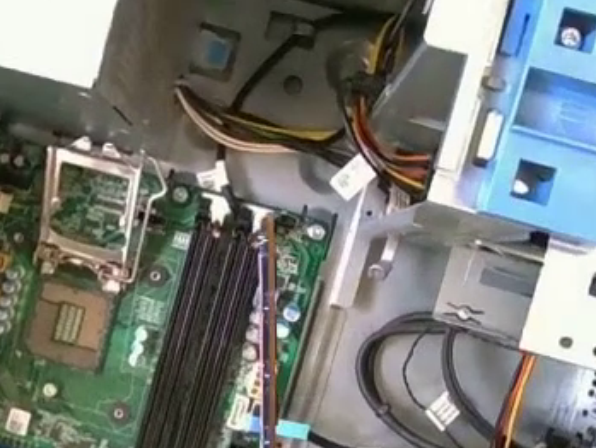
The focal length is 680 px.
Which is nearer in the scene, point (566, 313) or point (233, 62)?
point (566, 313)

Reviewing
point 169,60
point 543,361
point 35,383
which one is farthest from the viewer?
point 543,361

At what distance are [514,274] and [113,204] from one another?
197 millimetres

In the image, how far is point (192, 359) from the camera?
13.31 inches

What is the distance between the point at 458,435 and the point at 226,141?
19.5cm

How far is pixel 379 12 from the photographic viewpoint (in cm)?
35.2

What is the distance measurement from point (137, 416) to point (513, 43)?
0.25m

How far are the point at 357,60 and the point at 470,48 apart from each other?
163 millimetres

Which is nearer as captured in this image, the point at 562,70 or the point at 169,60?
the point at 562,70

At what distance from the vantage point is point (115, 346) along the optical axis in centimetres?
34.2

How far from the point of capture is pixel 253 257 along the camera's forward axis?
1.119 ft

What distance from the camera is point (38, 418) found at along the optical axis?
1.107 ft

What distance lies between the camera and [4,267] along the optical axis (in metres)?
0.33

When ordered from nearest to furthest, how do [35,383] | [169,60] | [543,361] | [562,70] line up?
[562,70]
[169,60]
[35,383]
[543,361]

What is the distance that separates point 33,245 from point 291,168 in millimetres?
141

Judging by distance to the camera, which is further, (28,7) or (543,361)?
(543,361)

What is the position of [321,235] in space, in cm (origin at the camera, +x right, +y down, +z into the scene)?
(1.1, 0.6, 34.8)

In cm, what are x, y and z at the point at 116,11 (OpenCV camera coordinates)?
(-5.6, -6.5, 20.9)

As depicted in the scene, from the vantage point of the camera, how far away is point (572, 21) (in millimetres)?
206

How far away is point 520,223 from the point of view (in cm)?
20.0

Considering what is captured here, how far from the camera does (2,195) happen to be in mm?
332

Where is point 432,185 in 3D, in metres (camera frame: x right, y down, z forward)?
(0.039, -0.011, 0.208)

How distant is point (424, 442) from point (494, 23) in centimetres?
21.1
